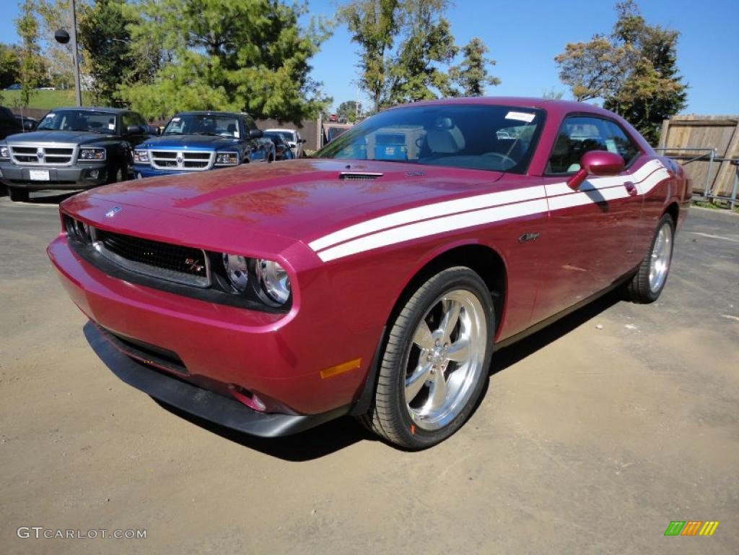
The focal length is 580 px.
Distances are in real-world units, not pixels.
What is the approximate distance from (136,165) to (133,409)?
7.35 metres

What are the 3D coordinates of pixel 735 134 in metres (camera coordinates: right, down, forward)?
(7.97, -3.10, 12.54)

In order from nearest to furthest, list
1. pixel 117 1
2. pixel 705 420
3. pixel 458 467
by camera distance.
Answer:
pixel 458 467
pixel 705 420
pixel 117 1

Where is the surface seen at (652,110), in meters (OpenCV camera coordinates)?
(16.98, -10.00, 34.62)

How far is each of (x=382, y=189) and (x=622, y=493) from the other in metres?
1.56

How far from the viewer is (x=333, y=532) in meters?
1.99

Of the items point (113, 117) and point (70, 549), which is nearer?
point (70, 549)

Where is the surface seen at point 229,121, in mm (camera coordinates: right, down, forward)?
(-2460, -2752, 10148)

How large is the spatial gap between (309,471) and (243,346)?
2.51 ft

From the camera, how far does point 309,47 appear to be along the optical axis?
67.4 ft

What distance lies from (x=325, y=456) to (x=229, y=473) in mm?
404

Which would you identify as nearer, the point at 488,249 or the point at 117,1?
the point at 488,249

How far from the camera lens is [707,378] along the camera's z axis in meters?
3.45

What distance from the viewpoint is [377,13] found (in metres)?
22.4

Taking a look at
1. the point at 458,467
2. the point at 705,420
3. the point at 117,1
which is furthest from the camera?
the point at 117,1

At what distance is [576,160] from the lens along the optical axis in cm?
345

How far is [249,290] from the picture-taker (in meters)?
1.98

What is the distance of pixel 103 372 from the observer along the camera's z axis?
10.2ft

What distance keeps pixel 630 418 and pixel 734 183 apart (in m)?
11.5

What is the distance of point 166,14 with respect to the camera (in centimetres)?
1919

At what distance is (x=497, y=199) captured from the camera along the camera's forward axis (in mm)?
2623

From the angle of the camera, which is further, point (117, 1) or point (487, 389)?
point (117, 1)

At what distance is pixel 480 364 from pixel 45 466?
189 cm
